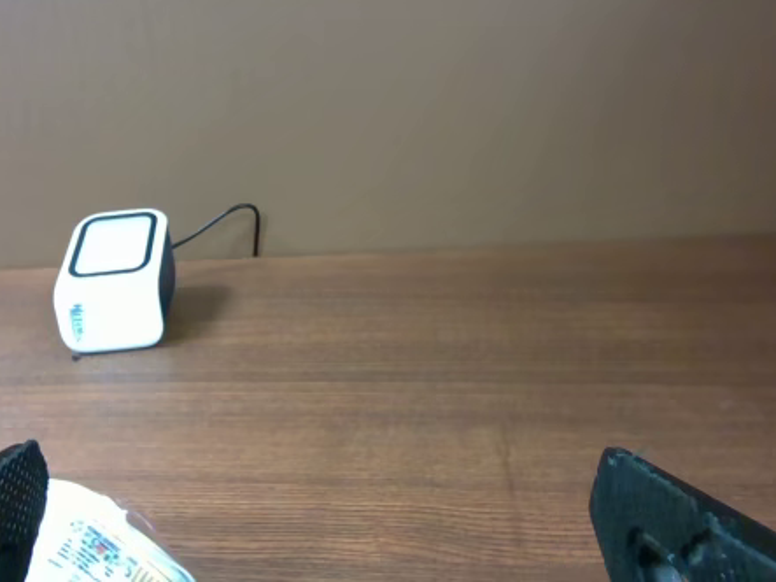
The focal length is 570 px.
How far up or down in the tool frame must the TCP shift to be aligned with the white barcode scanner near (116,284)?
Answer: down: 14.0 cm
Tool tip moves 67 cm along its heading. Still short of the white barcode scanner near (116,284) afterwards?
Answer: no
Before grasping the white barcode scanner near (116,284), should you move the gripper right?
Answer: no
